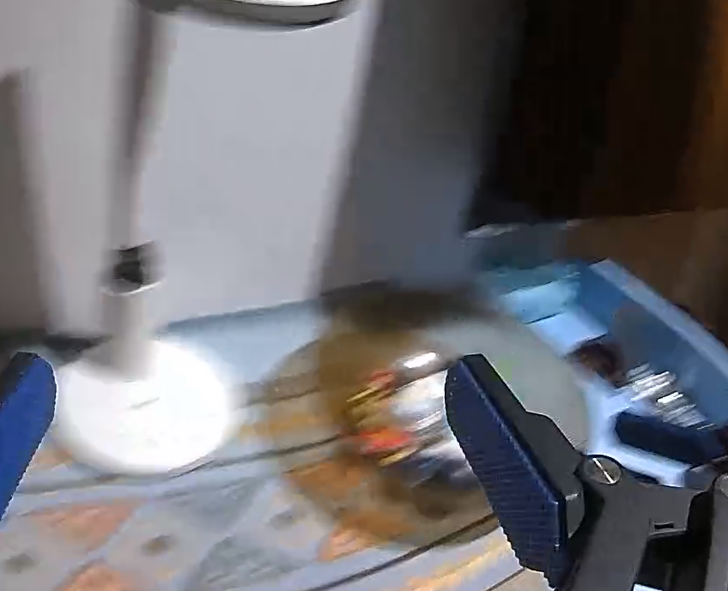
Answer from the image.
What's the length of the vector from the spot at pixel <36, 244> to the plate @ <534, 370>?
Answer: About 50.1cm.
Depth-wise, the spot at pixel <327, 68> or the plate @ <534, 370>: which comes first?
Answer: The spot at pixel <327, 68>.
Could you estimate how far the spot at pixel <292, 557> is from the camera?
Answer: About 35.3cm.
Of the spot at pixel <307, 160> and the spot at pixel <477, 443>, which one is farther from the camera?
Answer: The spot at pixel <307, 160>.
Which object has the greater depth, the spot at pixel <36, 244> or the spot at pixel <625, 376>?
Answer: The spot at pixel <625, 376>.
distance camera the spot at pixel <393, 484>
Answer: About 42.4cm.
how far apart the spot at pixel <393, 484> and the spot at pixel <307, 160>
Answer: About 30.1cm.
